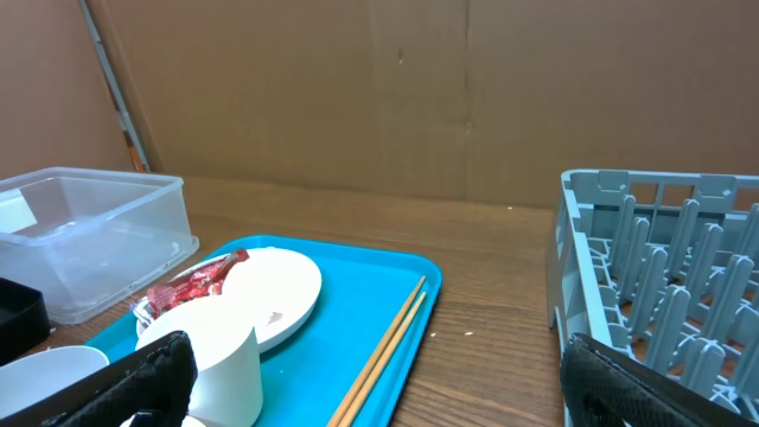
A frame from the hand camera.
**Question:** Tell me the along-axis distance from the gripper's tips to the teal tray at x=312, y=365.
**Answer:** approx. 177 millimeters

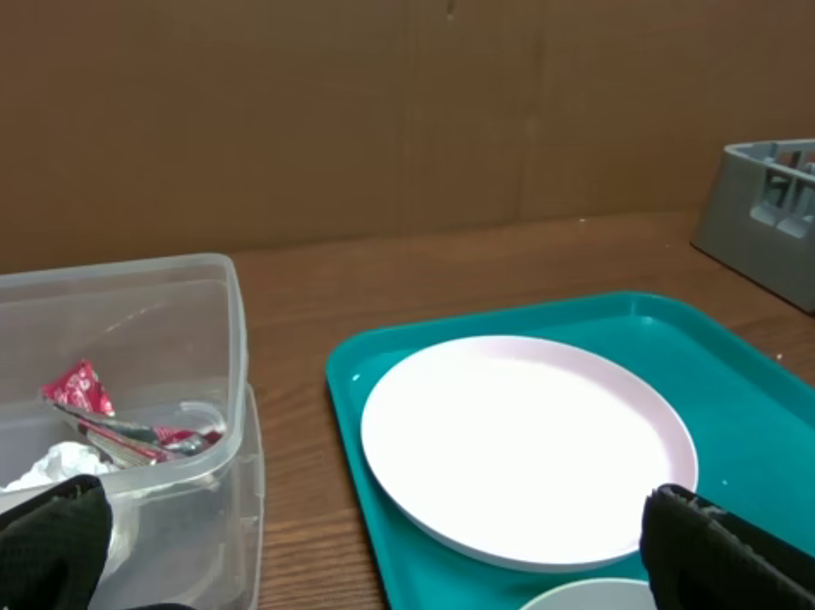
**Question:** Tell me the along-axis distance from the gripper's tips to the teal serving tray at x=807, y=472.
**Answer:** approx. 173 millimeters

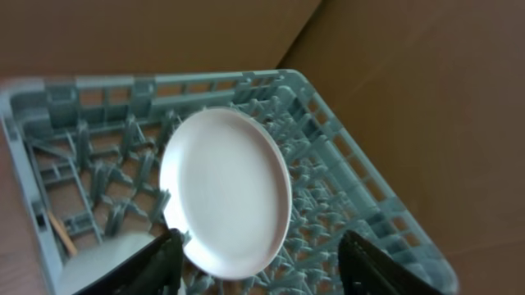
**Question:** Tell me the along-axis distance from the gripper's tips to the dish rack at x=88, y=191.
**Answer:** approx. 211 millimeters

